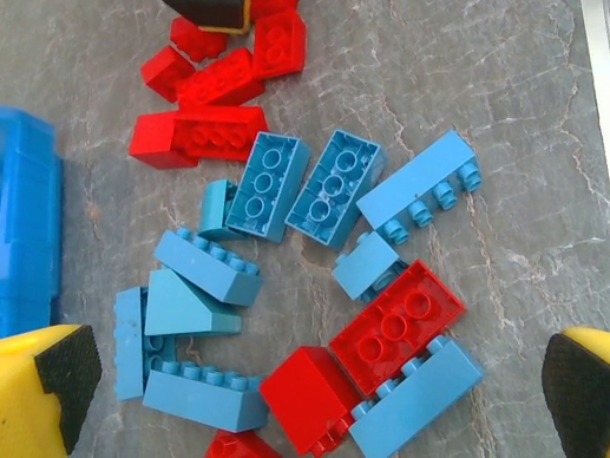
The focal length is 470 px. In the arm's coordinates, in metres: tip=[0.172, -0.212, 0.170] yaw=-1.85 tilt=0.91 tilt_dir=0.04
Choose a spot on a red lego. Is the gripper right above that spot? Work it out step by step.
Red lego: pixel (417, 307)
Going straight down, the gripper lands at: (436, 357)
Error right in the picture ~ -0.010 m
Error up in the picture ~ 0.024 m
Picture right, in the arm's axes = (cos(yaw), sin(yaw)) = (cos(-1.85), sin(-1.85)) = (-0.276, -0.961)
Picture up, in the arm's axes = (-sin(yaw), cos(yaw)) = (0.961, -0.276)
Move = error right * picture right + error up * picture up = -0.010 * (-0.276, -0.961) + 0.024 * (0.961, -0.276) = (0.026, 0.003) m
Target = tip + move = (0.172, -0.212) + (0.026, 0.003) = (0.198, -0.209) m
Length of the move = sqrt(0.026**2 + 0.003**2) = 0.026 m
Lined up (within 0.02 m)? 0.026 >= 0.02, so no
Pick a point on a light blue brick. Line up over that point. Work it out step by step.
Light blue brick: pixel (277, 162)
Going straight down, the gripper lands at: (436, 357)
Error right in the picture ~ -0.087 m
Error up in the picture ~ 0.114 m
Picture right, in the arm's axes = (cos(yaw), sin(yaw)) = (cos(-1.85), sin(-1.85)) = (-0.276, -0.961)
Picture up, in the arm's axes = (-sin(yaw), cos(yaw)) = (0.961, -0.276)
Move = error right * picture right + error up * picture up = -0.087 * (-0.276, -0.961) + 0.114 * (0.961, -0.276) = (0.134, 0.052) m
Target = tip + move = (0.172, -0.212) + (0.134, 0.052) = (0.306, -0.160) m
Length of the move = sqrt(0.134**2 + 0.052**2) = 0.144 m
Already lined up (within 0.02 m)? 0.144 >= 0.02, so no
